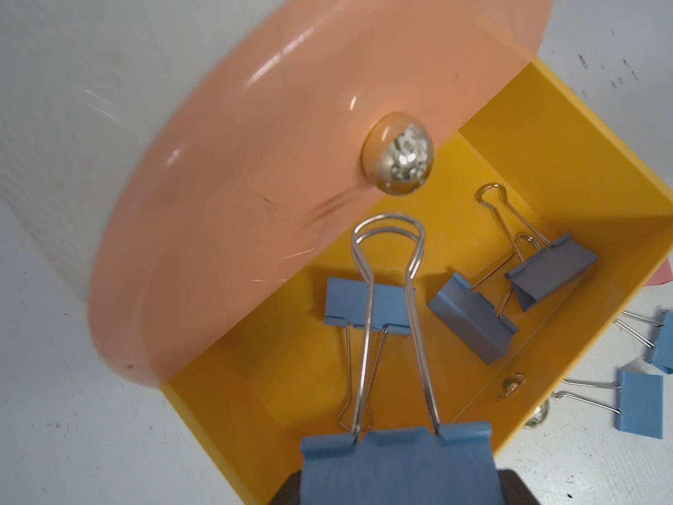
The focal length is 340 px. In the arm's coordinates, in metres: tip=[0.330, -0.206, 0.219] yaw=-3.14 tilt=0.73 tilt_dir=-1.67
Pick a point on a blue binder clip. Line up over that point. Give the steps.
Blue binder clip: pixel (397, 491)
Spot straight below the gripper: (387, 480)
Offset right in the picture ≈ 0.002 m
Offset up in the picture ≈ -0.002 m
Picture right, in the arm's axes = (cos(yaw), sin(yaw)) = (cos(-3.14), sin(-3.14)) = (-1.000, -0.002)
Picture up, in the arm's axes = (-sin(yaw), cos(yaw)) = (0.002, -1.000)
Move = offset right · picture right + offset up · picture up = 0.002 · (-1.000, -0.002) + (-0.002) · (0.002, -1.000) = (-0.002, 0.002) m
Goal = tip + move = (0.330, -0.206) + (-0.002, 0.002) = (0.328, -0.204) m
Distance to move = √((-0.002)² + 0.002²) = 0.003 m
Lined up before the move (within 0.02 m)? 0.003 < 0.02, so yes
